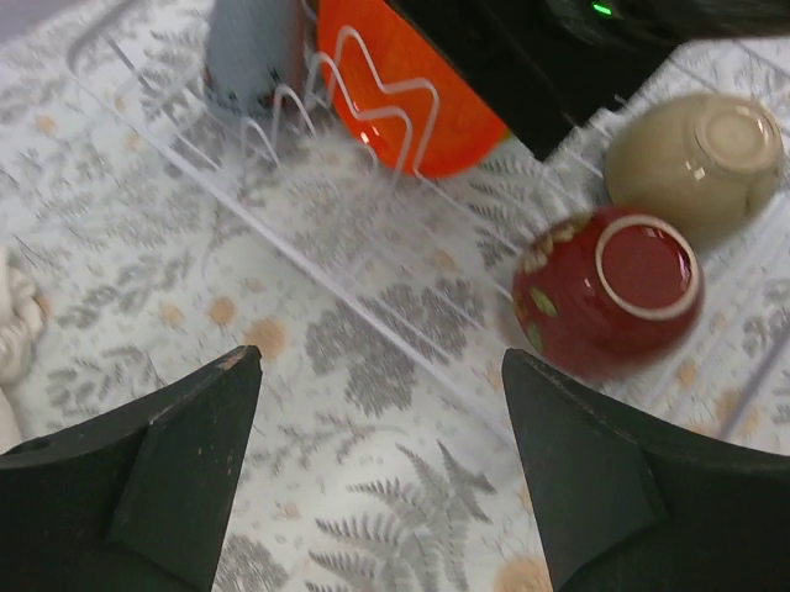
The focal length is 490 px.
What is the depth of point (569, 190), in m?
0.373
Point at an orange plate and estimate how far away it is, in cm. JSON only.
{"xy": [467, 132], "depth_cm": 30.9}
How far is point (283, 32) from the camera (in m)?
0.313
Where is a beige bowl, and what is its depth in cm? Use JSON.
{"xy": [698, 160], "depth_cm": 29.1}
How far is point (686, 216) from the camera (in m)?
0.292
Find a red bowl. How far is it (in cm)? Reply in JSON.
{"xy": [610, 284], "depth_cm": 26.4}
